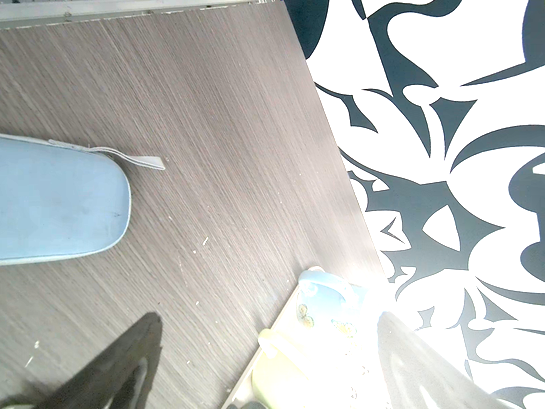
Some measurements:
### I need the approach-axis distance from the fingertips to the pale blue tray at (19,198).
around 7.8 cm

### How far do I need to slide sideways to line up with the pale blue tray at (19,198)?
16.6 cm left

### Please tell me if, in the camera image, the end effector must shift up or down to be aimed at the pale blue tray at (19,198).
up

